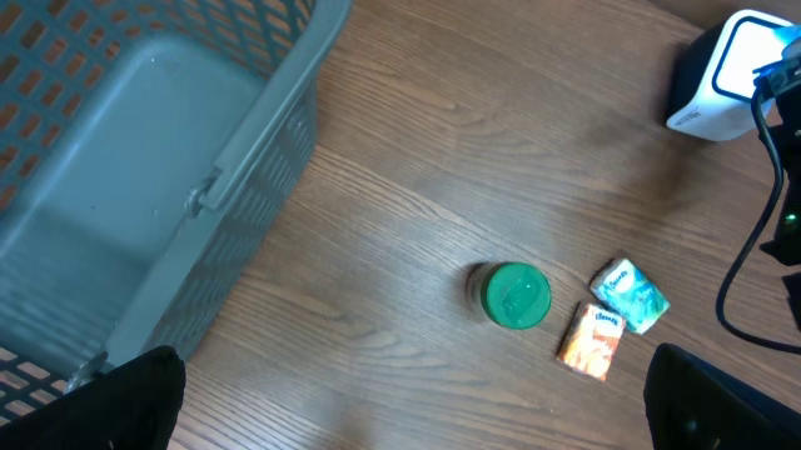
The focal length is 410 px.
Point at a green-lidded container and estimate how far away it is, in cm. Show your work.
Pixel: (507, 285)
Opposite edges: (508, 263), (508, 328)
Span in the image = 328 - 263 = 65 px
Actual span ≈ 6.3 cm
Depth = focal length * actual span / span in the image = 410 * 6.3 / 65 = 39.7 cm
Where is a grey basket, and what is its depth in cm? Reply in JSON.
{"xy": [159, 101], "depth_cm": 46.8}
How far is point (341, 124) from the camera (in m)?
0.485
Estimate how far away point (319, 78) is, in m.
0.489
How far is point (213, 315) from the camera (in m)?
0.429
